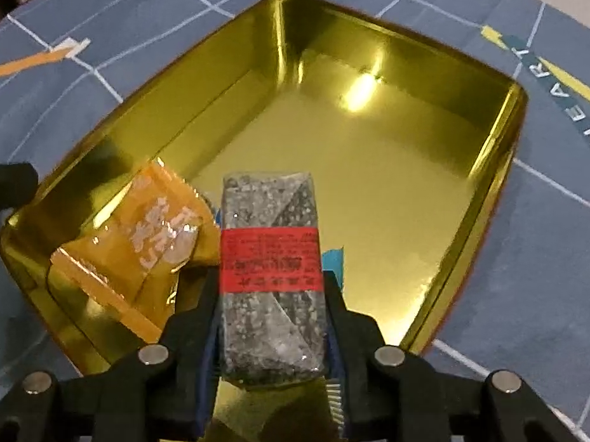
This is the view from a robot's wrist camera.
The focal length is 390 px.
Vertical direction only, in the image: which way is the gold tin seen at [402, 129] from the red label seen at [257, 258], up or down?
Up

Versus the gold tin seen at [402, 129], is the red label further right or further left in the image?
Left

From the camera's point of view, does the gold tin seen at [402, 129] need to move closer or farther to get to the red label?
Closer

